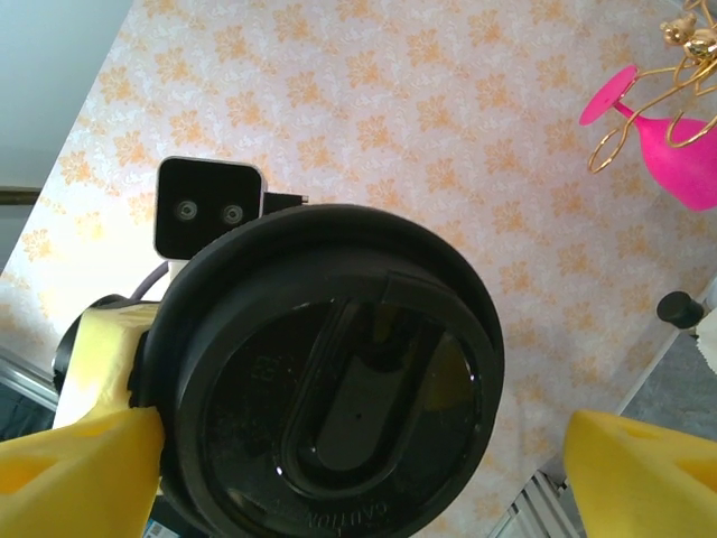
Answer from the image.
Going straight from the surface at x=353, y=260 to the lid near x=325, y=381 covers 2.6 cm.
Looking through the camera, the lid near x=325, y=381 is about 9.0 cm away.
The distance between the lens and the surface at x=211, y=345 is 8.2 cm.
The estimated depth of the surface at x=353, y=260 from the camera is 8.6 cm.
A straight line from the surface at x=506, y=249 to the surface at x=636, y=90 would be 30.1 cm long.
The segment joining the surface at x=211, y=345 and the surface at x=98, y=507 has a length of 3.1 cm.
